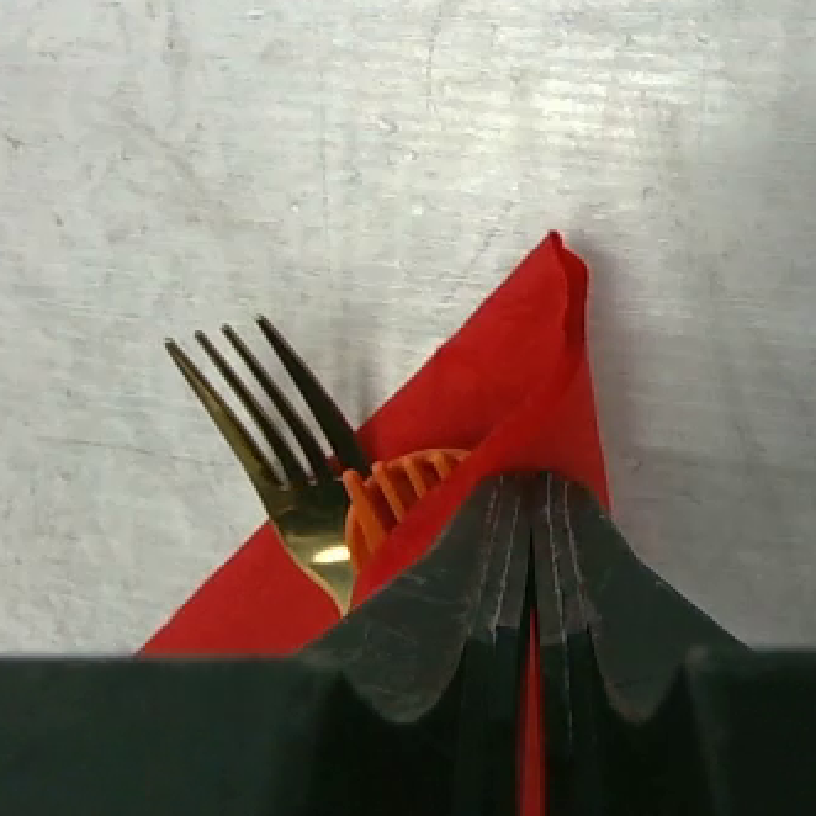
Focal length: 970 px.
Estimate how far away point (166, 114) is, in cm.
17.5
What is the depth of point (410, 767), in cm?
4.5
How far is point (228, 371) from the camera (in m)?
0.179
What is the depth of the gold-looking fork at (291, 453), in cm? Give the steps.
Actual span ≈ 2.1 cm
Endpoints: (251, 479), (345, 421)
Apparent span = √((345 − 251)² + (479 − 421)²) = 110 px
Depth = focal length × actual span / apparent span = 970 × 2.1 / 110 = 18.5 cm
